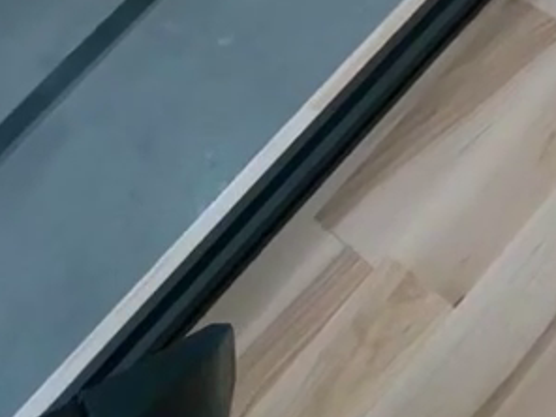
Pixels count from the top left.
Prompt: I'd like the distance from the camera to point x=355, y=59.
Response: I'd say 340 mm.

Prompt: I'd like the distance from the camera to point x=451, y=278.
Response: I'd say 288 mm.

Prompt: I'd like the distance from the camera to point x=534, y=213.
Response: I'd say 288 mm.

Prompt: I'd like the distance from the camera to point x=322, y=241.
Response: I'd say 316 mm.

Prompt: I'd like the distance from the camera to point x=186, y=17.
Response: I'd say 1571 mm.

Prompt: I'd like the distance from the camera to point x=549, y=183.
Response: I'd say 292 mm.

